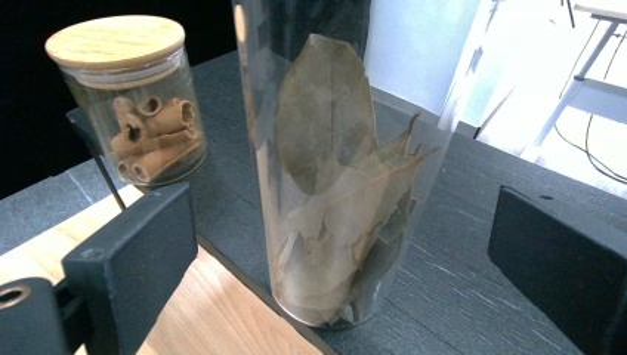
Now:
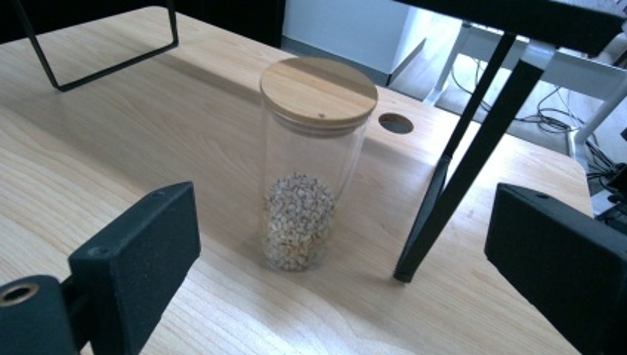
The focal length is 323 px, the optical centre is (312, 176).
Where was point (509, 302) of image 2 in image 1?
out of view
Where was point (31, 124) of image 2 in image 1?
hidden
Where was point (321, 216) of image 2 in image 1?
out of view
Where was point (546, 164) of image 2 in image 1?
out of view
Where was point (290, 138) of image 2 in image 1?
out of view
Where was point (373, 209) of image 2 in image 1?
out of view
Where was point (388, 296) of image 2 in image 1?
out of view
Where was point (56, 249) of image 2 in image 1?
out of view
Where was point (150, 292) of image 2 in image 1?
on the gripper
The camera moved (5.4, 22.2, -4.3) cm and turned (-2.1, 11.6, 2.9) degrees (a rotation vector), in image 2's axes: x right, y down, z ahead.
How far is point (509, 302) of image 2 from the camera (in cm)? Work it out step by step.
In image 1: out of view, so can't triangulate
Depth: about 27.5 cm
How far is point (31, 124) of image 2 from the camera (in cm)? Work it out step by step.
In image 1: hidden, so can't triangulate
Depth: about 35.6 cm
